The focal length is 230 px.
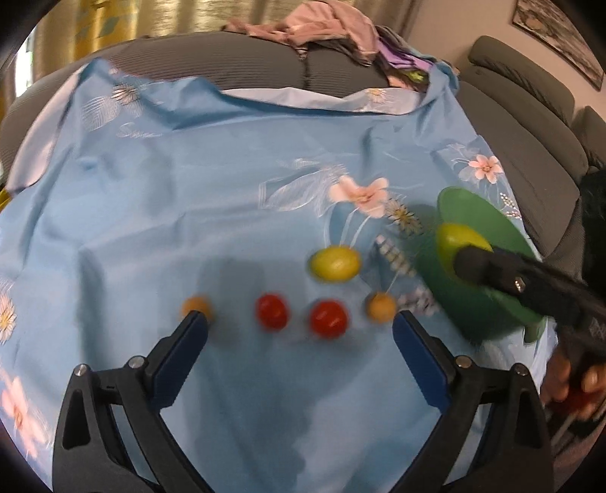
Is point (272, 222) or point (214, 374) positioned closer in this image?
point (214, 374)

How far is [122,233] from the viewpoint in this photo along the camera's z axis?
0.527 ft

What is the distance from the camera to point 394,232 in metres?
0.278

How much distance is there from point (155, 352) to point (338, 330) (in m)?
0.131

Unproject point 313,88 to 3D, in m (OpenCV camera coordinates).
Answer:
(0.024, -0.381, 0.461)

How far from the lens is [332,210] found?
24.6cm

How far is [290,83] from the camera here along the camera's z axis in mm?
431

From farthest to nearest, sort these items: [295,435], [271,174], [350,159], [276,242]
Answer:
[350,159]
[271,174]
[276,242]
[295,435]

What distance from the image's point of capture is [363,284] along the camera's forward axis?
0.221 metres

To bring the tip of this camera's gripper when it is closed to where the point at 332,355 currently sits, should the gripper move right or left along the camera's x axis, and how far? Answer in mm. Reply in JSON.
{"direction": "right", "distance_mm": 23}

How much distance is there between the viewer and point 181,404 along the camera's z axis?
120 mm

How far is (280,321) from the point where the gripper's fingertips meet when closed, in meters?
0.045

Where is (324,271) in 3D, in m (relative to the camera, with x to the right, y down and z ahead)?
(0.018, 0.020, 0.197)

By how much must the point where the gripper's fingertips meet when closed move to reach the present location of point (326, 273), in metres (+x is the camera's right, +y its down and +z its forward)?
(0.019, -0.013, 0.067)

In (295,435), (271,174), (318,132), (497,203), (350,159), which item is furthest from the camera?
(497,203)

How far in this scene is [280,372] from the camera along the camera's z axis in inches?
6.09

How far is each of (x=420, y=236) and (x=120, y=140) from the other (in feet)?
1.664

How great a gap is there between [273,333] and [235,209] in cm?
12.2

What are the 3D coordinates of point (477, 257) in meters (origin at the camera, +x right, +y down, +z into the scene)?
(0.082, 0.005, 0.088)

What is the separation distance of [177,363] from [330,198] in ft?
0.720

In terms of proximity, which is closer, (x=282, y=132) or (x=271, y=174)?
(x=271, y=174)

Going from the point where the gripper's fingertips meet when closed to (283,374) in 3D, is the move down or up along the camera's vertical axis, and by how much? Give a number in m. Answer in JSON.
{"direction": "down", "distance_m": 0.059}

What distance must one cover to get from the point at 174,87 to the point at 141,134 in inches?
4.14

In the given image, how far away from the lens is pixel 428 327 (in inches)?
6.79

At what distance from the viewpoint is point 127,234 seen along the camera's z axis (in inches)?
6.40

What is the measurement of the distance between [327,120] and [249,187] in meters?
0.342

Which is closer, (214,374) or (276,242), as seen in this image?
(214,374)
